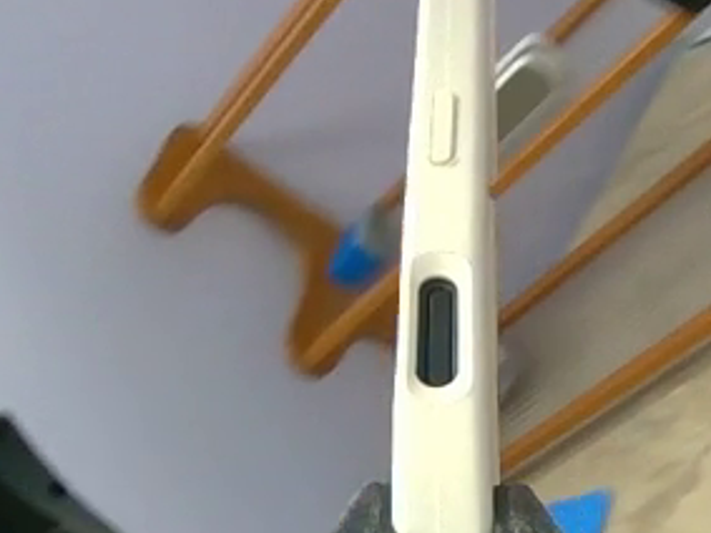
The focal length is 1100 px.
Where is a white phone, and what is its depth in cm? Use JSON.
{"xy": [443, 468], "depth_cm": 13.1}
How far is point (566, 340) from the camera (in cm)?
78.5
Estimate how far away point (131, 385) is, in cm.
79.3
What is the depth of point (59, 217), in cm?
76.6
